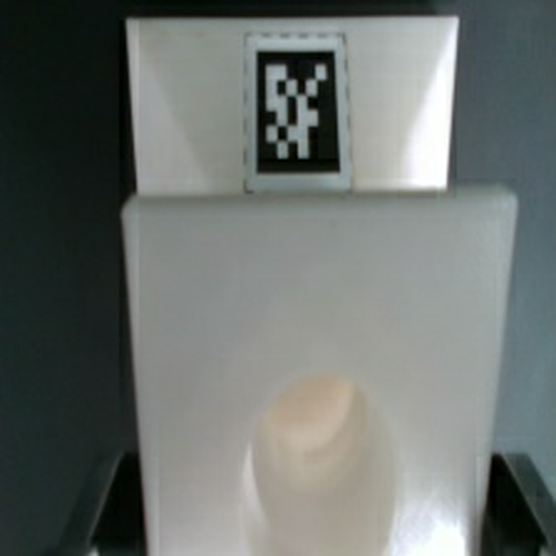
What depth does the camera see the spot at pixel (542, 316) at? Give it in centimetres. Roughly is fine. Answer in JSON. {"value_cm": 14}
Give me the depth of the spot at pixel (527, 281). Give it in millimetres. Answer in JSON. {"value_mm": 137}
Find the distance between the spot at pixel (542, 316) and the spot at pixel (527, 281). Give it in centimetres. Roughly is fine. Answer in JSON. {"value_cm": 1}
